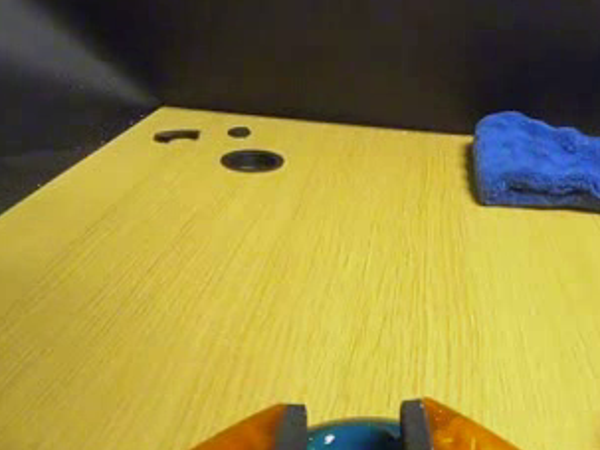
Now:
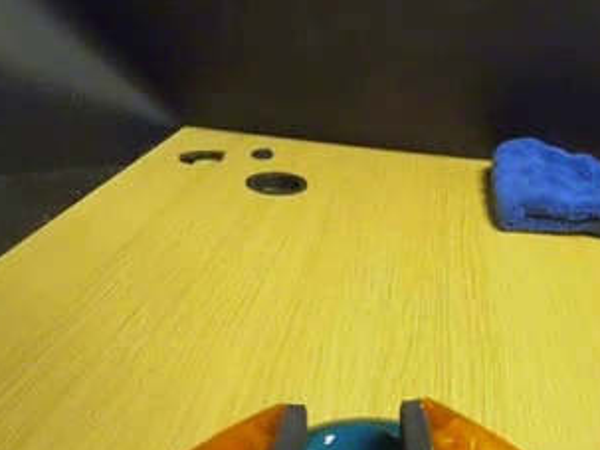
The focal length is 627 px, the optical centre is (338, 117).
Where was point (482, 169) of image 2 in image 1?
[463, 144]
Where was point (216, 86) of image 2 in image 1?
[192, 65]
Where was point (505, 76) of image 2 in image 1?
[485, 49]
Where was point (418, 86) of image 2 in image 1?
[396, 60]
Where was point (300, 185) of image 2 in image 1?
[276, 162]
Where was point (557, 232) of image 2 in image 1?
[540, 206]
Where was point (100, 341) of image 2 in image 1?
[64, 322]
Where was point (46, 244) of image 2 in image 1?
[15, 226]
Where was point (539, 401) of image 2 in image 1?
[521, 380]
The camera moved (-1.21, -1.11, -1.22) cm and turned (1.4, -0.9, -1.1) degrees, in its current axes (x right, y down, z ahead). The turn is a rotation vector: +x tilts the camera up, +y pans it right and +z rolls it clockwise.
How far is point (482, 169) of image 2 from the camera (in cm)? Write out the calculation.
Same point in image 1: (463, 144)
Lens distortion: too large to triangulate
Estimated depth ≈ 64.3 cm
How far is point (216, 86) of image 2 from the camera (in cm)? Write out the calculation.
Same point in image 1: (192, 65)
Lens distortion: too large to triangulate
Estimated depth ≈ 65.5 cm
